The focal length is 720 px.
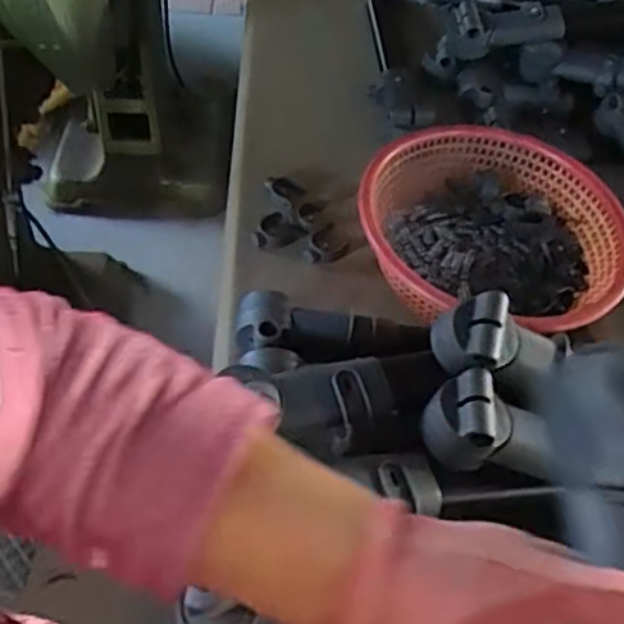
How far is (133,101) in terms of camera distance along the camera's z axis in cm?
169.6

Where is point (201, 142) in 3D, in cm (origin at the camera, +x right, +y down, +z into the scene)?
(-27.5, -42.2, 174.6)

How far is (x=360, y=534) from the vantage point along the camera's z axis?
0.302 meters

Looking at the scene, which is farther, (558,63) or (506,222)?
(558,63)

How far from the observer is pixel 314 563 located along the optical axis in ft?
0.989

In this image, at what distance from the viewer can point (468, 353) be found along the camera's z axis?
2.063 feet

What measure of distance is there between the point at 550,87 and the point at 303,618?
35.61 inches

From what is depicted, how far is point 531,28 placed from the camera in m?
1.000

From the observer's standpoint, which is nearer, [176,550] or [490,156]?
[176,550]

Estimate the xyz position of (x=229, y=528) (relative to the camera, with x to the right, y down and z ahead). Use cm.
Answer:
(-3.3, 8.5, 30.8)

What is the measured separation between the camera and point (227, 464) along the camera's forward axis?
31.6 cm

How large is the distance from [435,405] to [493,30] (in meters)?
0.630

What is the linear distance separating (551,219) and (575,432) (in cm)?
59.1

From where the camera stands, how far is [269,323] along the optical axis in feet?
2.384

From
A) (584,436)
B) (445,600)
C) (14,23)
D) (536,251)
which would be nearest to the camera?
(445,600)

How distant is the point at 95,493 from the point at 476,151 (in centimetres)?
71.2

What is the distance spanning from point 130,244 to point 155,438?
5.525ft

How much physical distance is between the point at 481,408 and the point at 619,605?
335mm

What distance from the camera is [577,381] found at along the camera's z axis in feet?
1.074

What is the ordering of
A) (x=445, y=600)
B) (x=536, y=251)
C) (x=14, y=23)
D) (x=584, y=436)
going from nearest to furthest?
(x=445, y=600)
(x=584, y=436)
(x=536, y=251)
(x=14, y=23)

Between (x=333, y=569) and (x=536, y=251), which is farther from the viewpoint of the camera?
(x=536, y=251)

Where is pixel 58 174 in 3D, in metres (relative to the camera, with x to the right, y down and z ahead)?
(-0.667, -0.363, 1.861)

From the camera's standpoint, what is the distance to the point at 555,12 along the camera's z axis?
988mm
